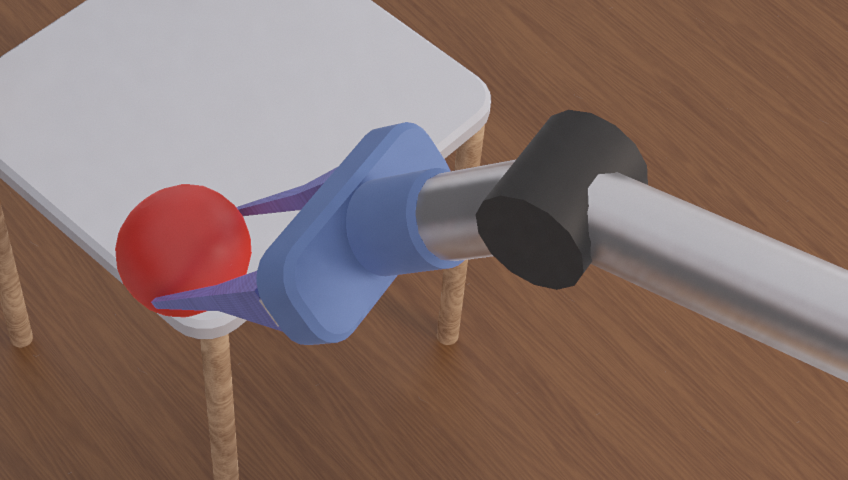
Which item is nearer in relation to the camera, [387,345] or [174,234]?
[174,234]

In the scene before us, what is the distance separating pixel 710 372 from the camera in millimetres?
2168

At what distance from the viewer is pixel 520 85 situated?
8.006 ft

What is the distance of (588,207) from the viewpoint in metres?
0.708

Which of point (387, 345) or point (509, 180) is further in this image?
point (387, 345)

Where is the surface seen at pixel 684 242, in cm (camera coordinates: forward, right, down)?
(68.8, 10.5, 0.1)

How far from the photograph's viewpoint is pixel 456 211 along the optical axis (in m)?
0.753

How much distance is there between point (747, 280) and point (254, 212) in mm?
339

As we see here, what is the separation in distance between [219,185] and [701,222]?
108.1 centimetres

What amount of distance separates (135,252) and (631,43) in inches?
66.84

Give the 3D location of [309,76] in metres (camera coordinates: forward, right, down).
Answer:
(1.817, -0.122, -0.174)

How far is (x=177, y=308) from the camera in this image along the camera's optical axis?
34.65 inches

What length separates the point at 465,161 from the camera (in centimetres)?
187.4

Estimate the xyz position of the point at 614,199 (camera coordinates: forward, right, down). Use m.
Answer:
(0.705, 0.079, -0.017)

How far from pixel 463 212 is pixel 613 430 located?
4.590 ft

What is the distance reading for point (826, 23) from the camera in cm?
254.6

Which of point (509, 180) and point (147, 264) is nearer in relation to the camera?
point (509, 180)

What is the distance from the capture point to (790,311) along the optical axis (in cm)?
66.4

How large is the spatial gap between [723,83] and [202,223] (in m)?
1.679

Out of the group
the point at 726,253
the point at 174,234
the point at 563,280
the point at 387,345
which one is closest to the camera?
the point at 726,253

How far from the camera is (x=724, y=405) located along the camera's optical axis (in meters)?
2.140

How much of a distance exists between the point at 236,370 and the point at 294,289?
137.3 cm

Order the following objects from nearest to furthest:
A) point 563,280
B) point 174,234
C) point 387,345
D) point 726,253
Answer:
point 726,253 → point 563,280 → point 174,234 → point 387,345
